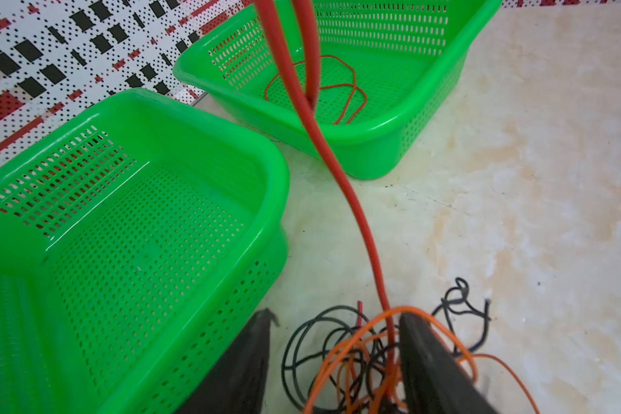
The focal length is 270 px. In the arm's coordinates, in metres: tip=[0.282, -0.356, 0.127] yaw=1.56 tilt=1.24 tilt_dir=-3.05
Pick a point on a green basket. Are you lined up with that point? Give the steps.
Green basket: at (117, 240)
Where the gripper would land if lowered vertically: (385, 379)
Gap right in the picture ≈ -0.304 m
Gap up in the picture ≈ 0.140 m
Picture right, in the arm's axes = (cos(yaw), sin(yaw)) = (cos(1.56), sin(1.56)) = (0.011, 1.000)
Picture up, in the arm's axes = (-sin(yaw), cos(yaw)) = (-1.000, 0.011)
Move = gap right × picture right + gap up × picture up = -0.304 × (0.011, 1.000) + 0.140 × (-1.000, 0.011) = (-0.143, -0.302) m
New position = tip + move = (0.282, -0.356) + (-0.143, -0.302) = (0.139, -0.658) m
Length of the move = √((-0.143)² + (-0.302)²) = 0.334 m
Lined up (within 0.02 m)? 0.334 ≥ 0.02, so no
